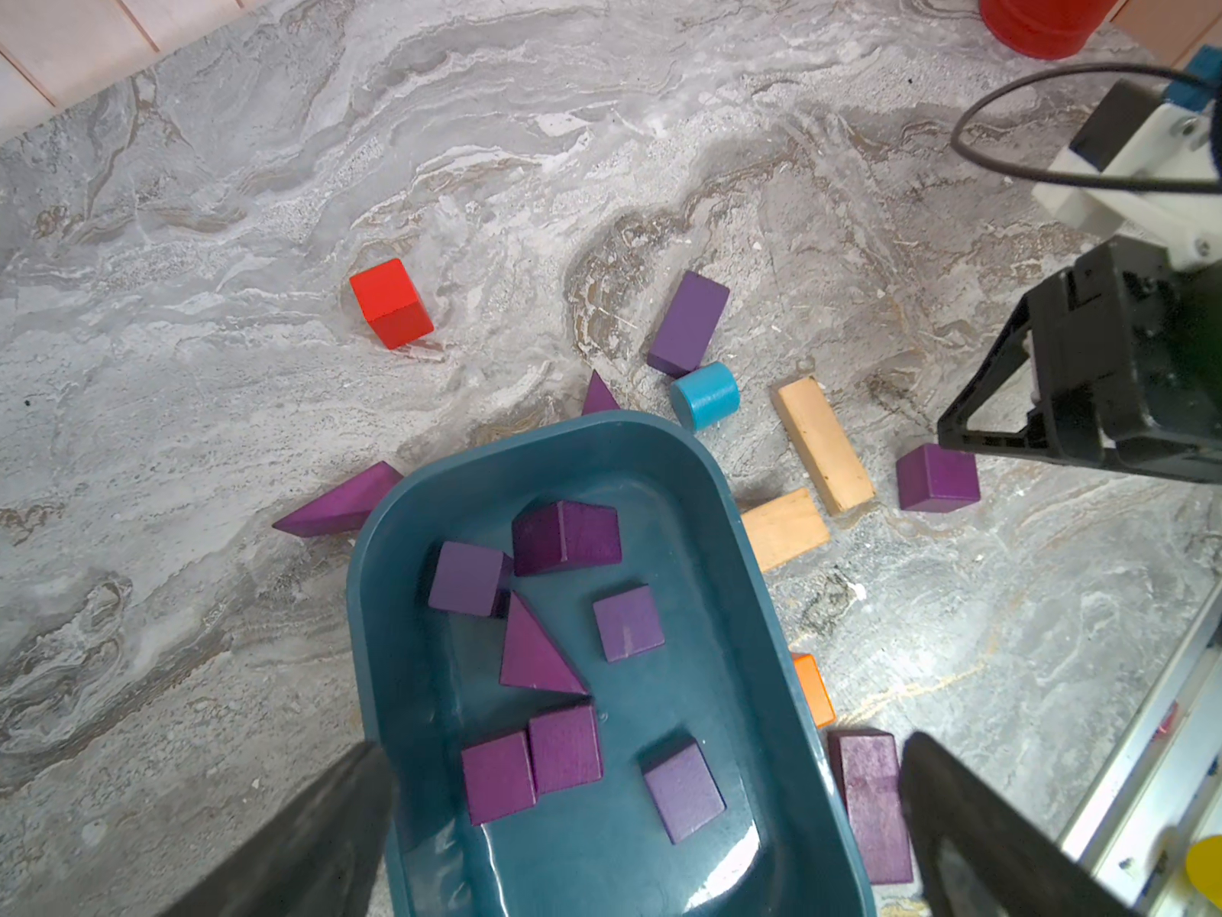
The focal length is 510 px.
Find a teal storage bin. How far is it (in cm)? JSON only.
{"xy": [578, 857], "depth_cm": 23.8}
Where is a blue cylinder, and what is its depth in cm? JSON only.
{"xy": [706, 393], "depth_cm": 27.6}
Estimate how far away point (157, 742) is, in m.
0.242
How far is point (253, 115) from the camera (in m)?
0.341
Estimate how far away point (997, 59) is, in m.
0.397
